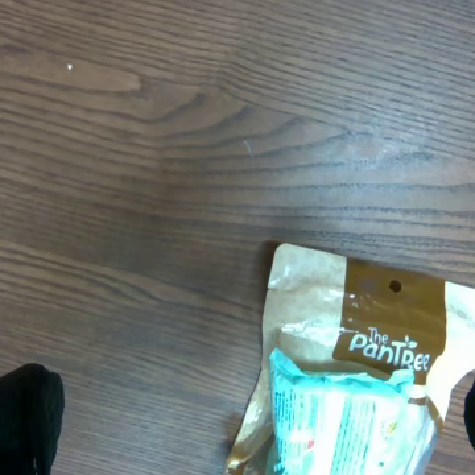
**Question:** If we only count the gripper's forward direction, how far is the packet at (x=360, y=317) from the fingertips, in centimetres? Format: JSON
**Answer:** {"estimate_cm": 12.8}

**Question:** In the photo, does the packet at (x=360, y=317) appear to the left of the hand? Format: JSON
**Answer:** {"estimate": false}

